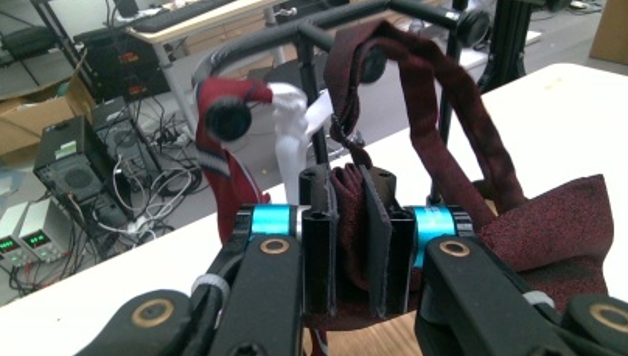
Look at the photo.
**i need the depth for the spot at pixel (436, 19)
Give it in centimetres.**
13.1 centimetres.

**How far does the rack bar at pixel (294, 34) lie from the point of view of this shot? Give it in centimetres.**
14.1 centimetres.

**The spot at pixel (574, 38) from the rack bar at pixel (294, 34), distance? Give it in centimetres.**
257.6 centimetres.

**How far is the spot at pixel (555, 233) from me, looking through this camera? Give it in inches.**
3.6 inches.

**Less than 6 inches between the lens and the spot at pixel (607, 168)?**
No.

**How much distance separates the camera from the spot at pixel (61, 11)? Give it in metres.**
2.236 metres.

